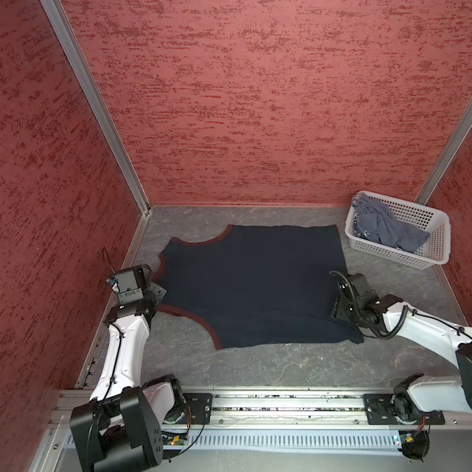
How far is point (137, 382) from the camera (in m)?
0.448
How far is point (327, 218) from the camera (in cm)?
121.1
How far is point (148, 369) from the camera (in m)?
0.813
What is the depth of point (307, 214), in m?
1.231
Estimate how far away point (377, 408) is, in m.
0.750
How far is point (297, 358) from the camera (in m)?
0.843
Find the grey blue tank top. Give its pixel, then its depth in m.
(372, 220), 1.037 m
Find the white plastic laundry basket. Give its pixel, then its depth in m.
(399, 230), 1.093 m
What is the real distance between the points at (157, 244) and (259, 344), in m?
0.554
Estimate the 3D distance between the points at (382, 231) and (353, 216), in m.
0.118
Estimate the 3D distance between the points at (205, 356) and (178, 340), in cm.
10.3
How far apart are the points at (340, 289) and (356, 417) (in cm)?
33.7
